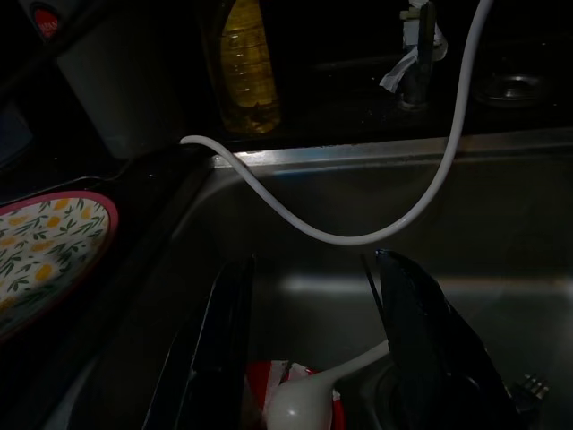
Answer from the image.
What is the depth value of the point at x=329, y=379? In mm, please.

approximately 363 mm

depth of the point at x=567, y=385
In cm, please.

approximately 36 cm

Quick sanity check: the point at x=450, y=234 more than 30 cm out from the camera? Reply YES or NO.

YES

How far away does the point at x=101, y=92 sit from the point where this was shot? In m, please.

approximately 0.40 m

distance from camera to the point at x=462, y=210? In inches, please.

approximately 16 in

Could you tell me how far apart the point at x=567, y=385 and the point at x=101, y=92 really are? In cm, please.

approximately 58 cm

